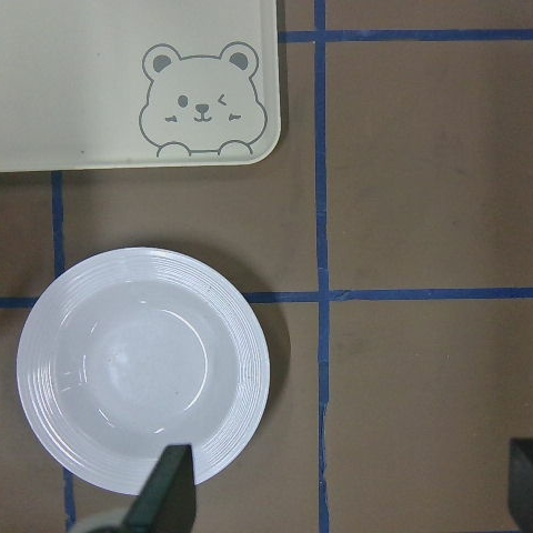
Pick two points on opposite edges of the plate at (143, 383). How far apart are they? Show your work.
Physical size ~ 22.6 cm
Opposite edges: (18, 391), (267, 347)
Size in the image = sqrt((267 - 18)**2 + (391 - 347)**2) = 253 px
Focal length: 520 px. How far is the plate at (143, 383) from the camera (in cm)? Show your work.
Distance from the camera = focal length * physical size / size in the image = 520 * 22.6 / 253 = 46.5 cm
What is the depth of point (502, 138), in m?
0.481
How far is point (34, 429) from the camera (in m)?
0.462
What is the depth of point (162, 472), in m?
0.129
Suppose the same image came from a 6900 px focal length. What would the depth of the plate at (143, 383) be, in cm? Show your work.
Distance from the camera = focal length * physical size / size in the image = 6900 * 22.6 / 253 = 616.4 cm
